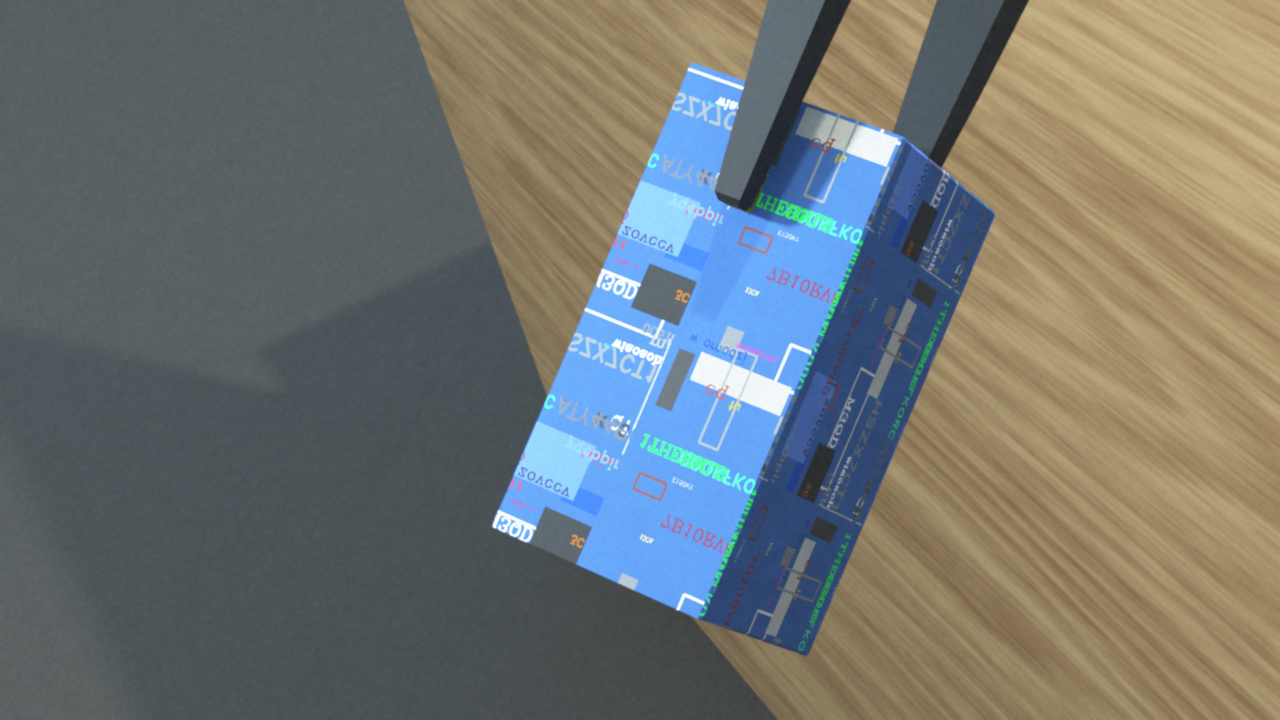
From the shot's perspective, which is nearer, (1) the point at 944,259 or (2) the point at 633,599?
(1) the point at 944,259

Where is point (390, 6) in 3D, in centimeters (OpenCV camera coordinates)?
(-29.7, -42.1, 372.3)

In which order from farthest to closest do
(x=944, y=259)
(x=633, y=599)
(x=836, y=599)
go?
(x=633, y=599) > (x=836, y=599) > (x=944, y=259)

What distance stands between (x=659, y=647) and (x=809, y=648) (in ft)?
5.552

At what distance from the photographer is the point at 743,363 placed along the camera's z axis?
2.433 ft

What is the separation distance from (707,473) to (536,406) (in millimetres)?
2110

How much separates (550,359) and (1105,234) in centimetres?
134.0

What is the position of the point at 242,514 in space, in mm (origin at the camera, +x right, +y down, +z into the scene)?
(-360, 140, 2835)

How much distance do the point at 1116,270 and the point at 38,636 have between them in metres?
1.677

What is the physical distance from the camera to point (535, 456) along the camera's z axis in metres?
0.759

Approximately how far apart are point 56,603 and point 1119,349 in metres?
1.668

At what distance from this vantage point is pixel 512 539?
105.18 inches

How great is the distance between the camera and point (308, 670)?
259.4cm

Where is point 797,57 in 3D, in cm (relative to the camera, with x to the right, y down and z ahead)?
(3.7, -7.1, 73.2)

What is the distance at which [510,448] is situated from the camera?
279.8 cm

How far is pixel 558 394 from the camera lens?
2.494 ft

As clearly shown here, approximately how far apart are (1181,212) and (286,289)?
2.079 m

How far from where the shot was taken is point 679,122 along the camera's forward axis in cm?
76.2

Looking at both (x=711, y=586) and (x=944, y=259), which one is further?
(x=944, y=259)

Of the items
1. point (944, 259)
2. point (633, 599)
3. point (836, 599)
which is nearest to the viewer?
point (944, 259)

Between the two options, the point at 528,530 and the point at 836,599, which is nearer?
the point at 528,530

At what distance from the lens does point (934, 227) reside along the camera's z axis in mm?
769

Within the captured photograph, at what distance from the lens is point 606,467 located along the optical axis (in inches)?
29.55
